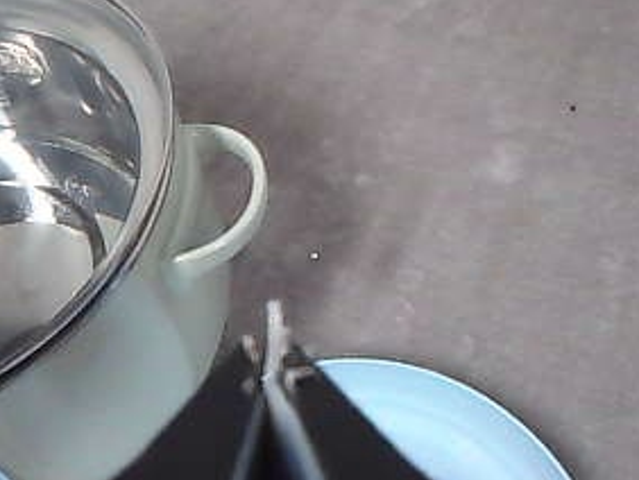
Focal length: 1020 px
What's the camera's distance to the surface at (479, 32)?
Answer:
59.5 cm
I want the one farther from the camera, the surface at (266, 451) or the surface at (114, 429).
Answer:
the surface at (114, 429)
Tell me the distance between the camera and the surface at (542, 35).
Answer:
58.8 cm
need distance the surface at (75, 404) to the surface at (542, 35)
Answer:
35.0 cm
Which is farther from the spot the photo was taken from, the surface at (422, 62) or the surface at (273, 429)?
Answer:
the surface at (422, 62)
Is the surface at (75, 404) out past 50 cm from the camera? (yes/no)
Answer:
no
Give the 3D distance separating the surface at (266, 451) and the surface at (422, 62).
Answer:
49.1 cm
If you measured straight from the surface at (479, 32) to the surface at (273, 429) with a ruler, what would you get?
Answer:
51.1 cm
